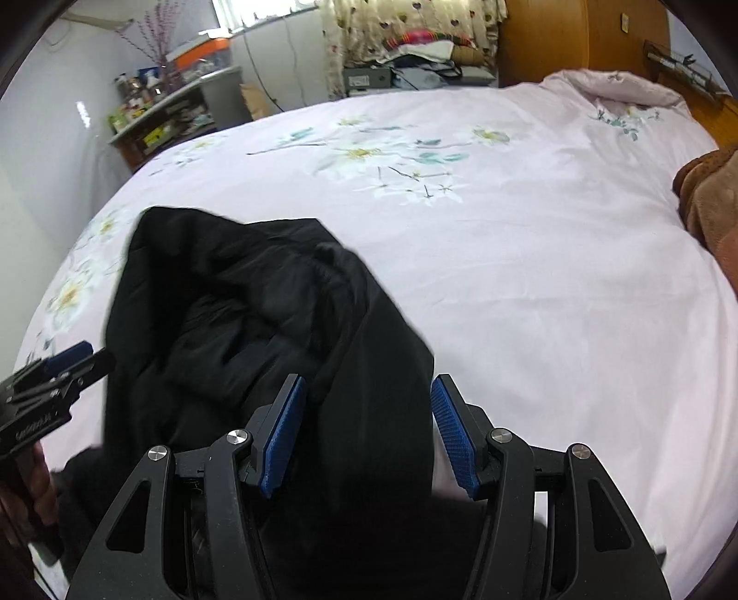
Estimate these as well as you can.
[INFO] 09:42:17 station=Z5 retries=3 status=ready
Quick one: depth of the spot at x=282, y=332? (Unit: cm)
17.4 cm.

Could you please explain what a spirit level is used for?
A spirit level is used to check whether a surface is perfectly horizontal or vertical.

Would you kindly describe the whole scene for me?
The view is of a bedroom, with a large bed covered in pale fabric with a floral pattern and dark clothing lying on it. Black gripper jaws with blue pads are in the foreground, and another similar device is held by a hand at the left edge. In the background are a cluttered shelf, a patterned curtain and wooden furniture.

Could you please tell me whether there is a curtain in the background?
Yes, a patterned curtain hangs in the background.

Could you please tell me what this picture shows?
A black garment lies on a bed with a pale floral cover, seen from behind a gripper with blue ribbed pads on its jaws.

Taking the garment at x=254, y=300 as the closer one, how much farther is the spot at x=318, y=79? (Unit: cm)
96.1 cm.

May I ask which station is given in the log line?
Station Z5.

